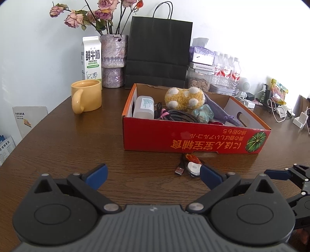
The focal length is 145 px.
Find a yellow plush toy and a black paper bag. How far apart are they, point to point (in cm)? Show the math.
Yellow plush toy: pixel (184, 98), depth ≈ 34.1 cm
Black paper bag: pixel (159, 52), depth ≈ 53.2 cm
Gap across the image ≈ 24.3 cm
Depth gap = 53.2 - 34.1 = 19.1 cm
Distance = sqrt(gap across the image^2 + depth gap^2) = sqrt(24.3^2 + 19.1^2) = 30.9 cm
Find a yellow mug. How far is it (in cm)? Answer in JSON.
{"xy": [86, 99], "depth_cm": 36.7}
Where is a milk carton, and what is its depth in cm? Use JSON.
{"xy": [91, 60], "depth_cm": 48.3}
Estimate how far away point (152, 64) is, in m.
0.557
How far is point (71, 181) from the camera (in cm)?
7.7
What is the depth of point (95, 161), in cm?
23.5
